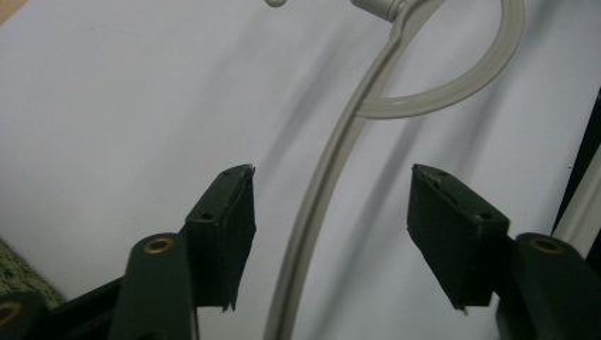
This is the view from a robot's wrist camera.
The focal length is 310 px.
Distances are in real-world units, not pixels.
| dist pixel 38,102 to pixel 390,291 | 12.3 inches. |
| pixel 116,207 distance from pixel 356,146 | 6.8 inches. |
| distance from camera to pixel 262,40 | 10.0 inches. |
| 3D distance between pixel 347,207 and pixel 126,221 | 5.9 inches. |
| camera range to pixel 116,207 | 8.4 inches. |
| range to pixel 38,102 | 10.2 inches. |
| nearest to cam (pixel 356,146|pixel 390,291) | Pixel 390,291. |
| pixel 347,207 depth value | 7.6 inches. |
